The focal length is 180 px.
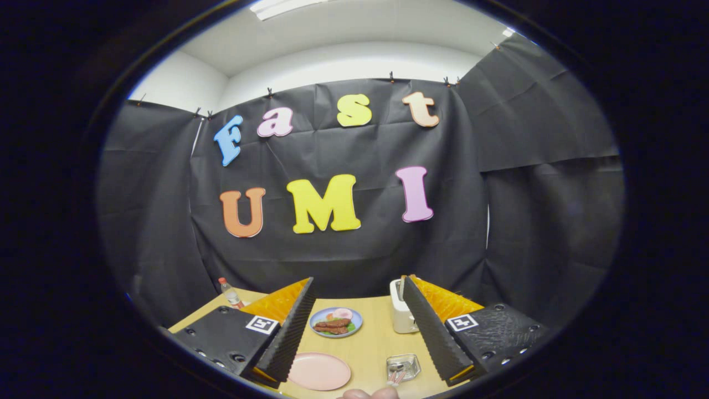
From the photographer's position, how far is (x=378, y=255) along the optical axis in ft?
2.71

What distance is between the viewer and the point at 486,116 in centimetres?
60.2

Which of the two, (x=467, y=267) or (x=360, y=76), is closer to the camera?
(x=467, y=267)

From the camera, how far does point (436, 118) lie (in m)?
0.82

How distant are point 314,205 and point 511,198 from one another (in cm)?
93.3

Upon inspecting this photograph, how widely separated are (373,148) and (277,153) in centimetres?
51.1

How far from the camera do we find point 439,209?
2.708ft

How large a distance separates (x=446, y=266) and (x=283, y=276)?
2.856ft

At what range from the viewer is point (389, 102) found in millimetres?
852

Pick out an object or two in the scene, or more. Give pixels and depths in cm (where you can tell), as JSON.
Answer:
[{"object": "pale wooden tabletop", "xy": [374, 341]}, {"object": "strip light", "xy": [277, 6]}, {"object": "pink plate", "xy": [319, 371]}, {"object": "small clear bottle", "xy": [230, 293]}, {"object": "small square wire cutlery holder", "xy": [403, 366]}, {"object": "white toaster", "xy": [400, 316], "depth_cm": 40.2}]

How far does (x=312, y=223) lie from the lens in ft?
2.78

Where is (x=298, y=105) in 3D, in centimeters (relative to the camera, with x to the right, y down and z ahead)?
(-36.7, -66.6, 86.8)

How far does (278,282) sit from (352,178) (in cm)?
76.4

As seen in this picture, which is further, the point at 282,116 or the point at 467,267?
the point at 282,116

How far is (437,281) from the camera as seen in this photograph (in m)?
0.82

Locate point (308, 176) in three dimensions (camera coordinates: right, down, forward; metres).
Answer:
(-0.251, -0.149, 0.849)

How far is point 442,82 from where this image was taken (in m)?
0.79
